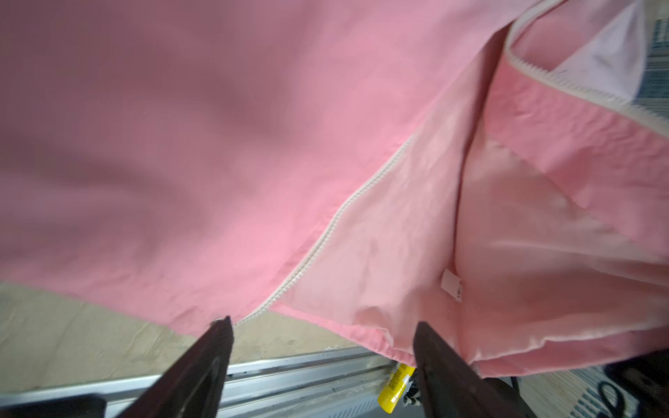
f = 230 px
Measured from the camera, the point at (588, 75) is 19.3 cm away.
From the look of it, the point at (169, 20) is 9.7 cm from the camera.
The estimated distance from the point at (588, 75) to the point at (69, 182) is 35.3 cm.
Between the point at (69, 182) and the point at (363, 380), the more distant from the lens is the point at (363, 380).
The vector from the point at (474, 52) to the point at (577, 142) has a length of 11.9 cm.
A straight line from the point at (133, 275) to the point at (169, 20) would be 12.1 cm long.
The point at (577, 142) appears at a camera distance of 19.7 cm.
From the viewpoint of this photo, the point at (133, 275) is 13.0 cm away.
